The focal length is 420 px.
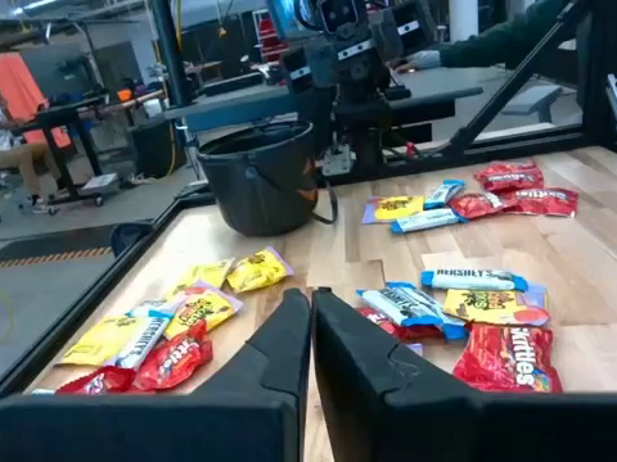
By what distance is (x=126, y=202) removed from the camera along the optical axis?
387.9 cm

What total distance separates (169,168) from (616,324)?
4524 millimetres

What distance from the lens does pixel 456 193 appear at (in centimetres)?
62.7

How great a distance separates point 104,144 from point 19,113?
1285 millimetres

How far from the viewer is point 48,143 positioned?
3.78 metres

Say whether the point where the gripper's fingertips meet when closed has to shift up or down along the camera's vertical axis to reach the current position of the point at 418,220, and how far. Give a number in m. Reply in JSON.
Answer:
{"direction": "up", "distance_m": 0.034}

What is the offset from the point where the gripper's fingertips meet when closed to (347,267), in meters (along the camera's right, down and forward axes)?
(0.045, 0.023, 0.386)

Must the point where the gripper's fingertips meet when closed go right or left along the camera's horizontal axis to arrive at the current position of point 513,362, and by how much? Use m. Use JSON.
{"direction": "right", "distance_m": 0.147}

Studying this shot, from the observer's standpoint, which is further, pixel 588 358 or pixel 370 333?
pixel 588 358

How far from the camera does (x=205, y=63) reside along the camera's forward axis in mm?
5572

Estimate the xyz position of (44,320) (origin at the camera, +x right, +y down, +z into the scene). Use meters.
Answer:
(-1.463, 0.496, 2.172)

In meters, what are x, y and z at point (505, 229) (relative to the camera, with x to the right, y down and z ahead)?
(0.232, -0.002, 0.513)

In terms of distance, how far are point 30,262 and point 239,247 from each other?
310.9cm

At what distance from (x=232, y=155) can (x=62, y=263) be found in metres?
2.85

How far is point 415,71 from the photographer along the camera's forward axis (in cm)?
140.1

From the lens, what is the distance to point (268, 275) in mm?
485

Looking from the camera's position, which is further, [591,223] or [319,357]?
[591,223]

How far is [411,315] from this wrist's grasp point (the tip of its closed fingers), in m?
0.27

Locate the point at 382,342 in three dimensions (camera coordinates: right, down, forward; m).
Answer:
(0.013, 0.020, 0.076)

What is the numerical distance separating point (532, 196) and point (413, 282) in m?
0.23

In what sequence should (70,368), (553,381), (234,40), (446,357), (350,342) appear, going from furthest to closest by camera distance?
(234,40), (70,368), (446,357), (553,381), (350,342)

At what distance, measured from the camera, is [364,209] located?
636mm

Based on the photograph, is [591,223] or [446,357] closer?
[446,357]

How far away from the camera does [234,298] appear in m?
0.46

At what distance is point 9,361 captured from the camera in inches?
73.87

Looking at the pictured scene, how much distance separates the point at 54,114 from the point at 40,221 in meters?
1.04

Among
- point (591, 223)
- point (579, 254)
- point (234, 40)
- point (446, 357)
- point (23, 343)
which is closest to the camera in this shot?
point (446, 357)
